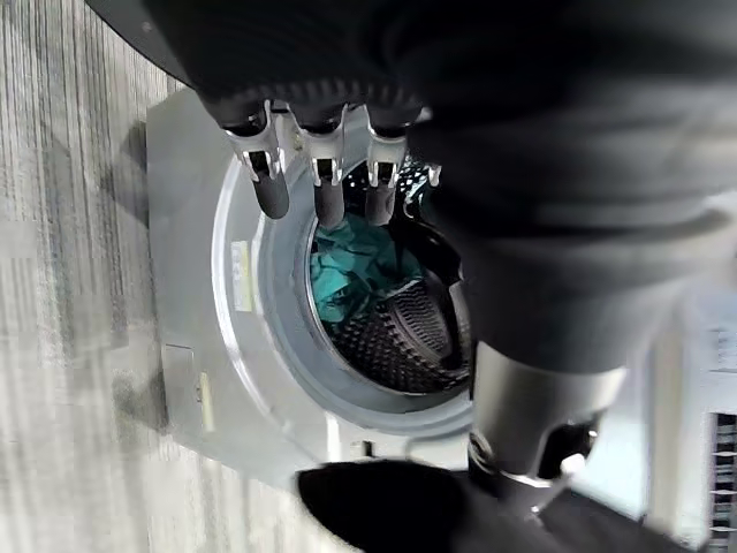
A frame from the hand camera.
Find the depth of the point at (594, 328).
Approx. 6.3 cm.
